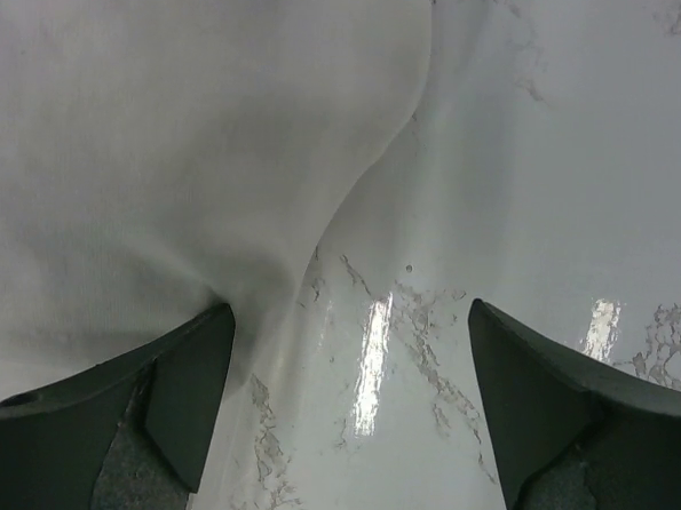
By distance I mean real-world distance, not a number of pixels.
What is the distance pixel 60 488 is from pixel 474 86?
0.614ft

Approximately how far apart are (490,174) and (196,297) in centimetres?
12.9

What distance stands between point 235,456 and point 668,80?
27.5 centimetres

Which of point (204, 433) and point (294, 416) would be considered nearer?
point (204, 433)

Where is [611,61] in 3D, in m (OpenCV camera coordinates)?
(0.106, -0.076, 0.170)

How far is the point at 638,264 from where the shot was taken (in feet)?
0.59

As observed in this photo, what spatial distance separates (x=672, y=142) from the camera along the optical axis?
16.8 cm

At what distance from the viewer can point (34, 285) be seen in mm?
134

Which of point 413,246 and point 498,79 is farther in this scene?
point 413,246

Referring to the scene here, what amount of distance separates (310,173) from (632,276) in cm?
13.8

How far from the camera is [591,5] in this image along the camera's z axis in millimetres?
169

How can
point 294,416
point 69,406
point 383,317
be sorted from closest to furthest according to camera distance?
point 69,406, point 383,317, point 294,416

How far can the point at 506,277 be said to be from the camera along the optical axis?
0.20 meters

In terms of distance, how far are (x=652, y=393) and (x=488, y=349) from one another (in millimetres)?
54

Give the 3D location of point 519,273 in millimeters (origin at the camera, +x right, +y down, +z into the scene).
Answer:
(78, 8, 194)

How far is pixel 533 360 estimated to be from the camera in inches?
3.68

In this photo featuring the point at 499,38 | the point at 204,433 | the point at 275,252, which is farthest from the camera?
the point at 499,38

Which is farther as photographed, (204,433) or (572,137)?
(572,137)

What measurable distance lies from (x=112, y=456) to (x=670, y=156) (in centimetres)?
20.5

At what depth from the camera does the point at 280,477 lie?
24.9cm

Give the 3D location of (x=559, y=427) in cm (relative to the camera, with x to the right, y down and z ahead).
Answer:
(4.1, 3.3, 8.2)

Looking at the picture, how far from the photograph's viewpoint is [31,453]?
57 mm

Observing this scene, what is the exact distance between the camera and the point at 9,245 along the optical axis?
13.0 centimetres
